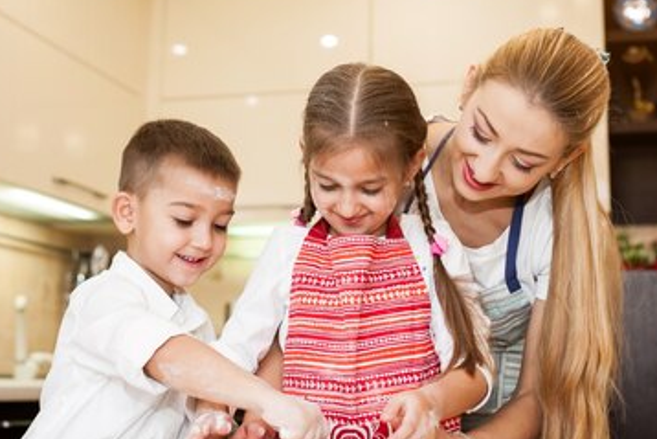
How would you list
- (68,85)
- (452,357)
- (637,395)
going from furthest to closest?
(68,85) → (637,395) → (452,357)

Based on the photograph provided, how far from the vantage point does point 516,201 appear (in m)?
1.55

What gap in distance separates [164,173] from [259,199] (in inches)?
85.5

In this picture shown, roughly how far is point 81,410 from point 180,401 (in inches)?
5.0

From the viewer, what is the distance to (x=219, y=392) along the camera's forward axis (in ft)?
3.40

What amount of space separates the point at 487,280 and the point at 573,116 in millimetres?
280

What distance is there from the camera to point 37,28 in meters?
3.02

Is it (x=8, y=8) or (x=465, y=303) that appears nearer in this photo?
(x=465, y=303)

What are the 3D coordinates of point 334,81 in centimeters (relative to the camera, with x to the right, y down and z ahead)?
(1, -18, 129)

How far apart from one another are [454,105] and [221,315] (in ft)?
4.07

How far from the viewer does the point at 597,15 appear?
335 centimetres

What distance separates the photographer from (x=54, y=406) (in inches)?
51.6

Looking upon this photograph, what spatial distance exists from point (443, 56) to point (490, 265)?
2050 millimetres

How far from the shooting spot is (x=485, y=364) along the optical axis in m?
1.21

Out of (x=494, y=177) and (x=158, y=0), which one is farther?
(x=158, y=0)

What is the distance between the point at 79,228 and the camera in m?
3.72

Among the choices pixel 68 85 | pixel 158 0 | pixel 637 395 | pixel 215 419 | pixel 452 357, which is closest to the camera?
pixel 215 419

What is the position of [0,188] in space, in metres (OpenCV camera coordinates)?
(-0.96, -0.09, 2.96)

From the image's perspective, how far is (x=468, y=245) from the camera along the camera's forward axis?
153 cm

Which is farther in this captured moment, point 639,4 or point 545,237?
point 639,4

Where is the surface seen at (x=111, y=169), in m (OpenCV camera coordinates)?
(-0.74, -0.17, 3.43)

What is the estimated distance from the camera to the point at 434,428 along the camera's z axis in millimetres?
945

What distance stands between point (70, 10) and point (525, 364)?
2229 millimetres
